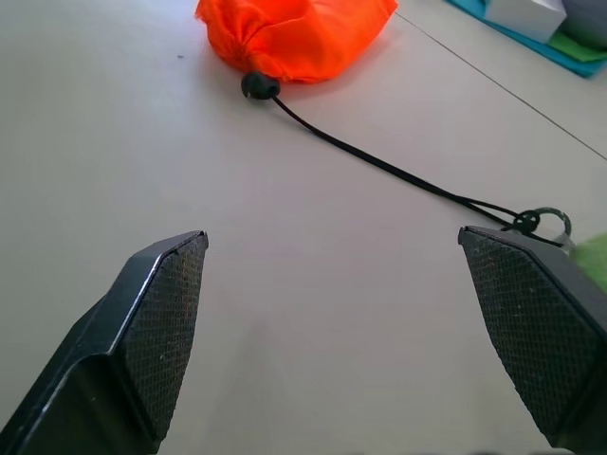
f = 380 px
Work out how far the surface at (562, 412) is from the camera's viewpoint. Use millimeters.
approx. 63 mm
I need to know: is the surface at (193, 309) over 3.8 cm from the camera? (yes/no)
yes
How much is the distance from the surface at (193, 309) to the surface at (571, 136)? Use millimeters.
approx. 341 mm
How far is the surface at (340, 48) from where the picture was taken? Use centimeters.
approx. 26 cm
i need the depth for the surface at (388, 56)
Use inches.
approx. 13 in
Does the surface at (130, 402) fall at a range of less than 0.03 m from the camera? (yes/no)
no
